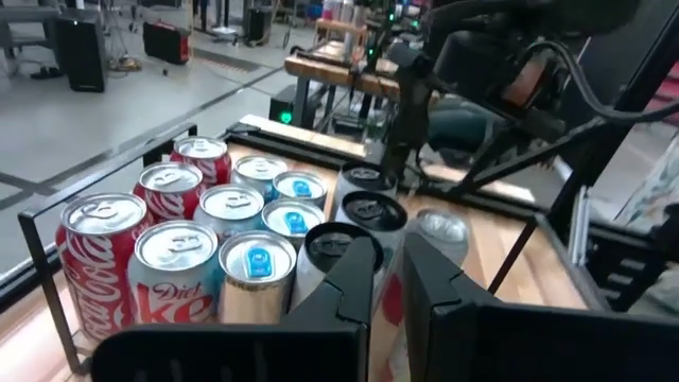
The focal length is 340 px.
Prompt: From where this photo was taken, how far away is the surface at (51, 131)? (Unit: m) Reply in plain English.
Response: The surface at (51, 131) appears at a camera distance of 2.362 m.

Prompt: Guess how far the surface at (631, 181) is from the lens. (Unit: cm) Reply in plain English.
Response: The surface at (631, 181) is at a depth of 331.9 cm.

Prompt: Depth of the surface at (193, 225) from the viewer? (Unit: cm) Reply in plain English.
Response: Seen from the camera, the surface at (193, 225) lies at a depth of 26.5 cm.

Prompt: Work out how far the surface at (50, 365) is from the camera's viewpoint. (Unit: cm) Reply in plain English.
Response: The z-distance from the camera to the surface at (50, 365) is 31.5 cm.

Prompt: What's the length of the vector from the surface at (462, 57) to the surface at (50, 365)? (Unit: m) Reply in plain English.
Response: The 3D distance between the surface at (462, 57) and the surface at (50, 365) comes to 0.458 m.

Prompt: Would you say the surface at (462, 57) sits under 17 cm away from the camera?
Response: no

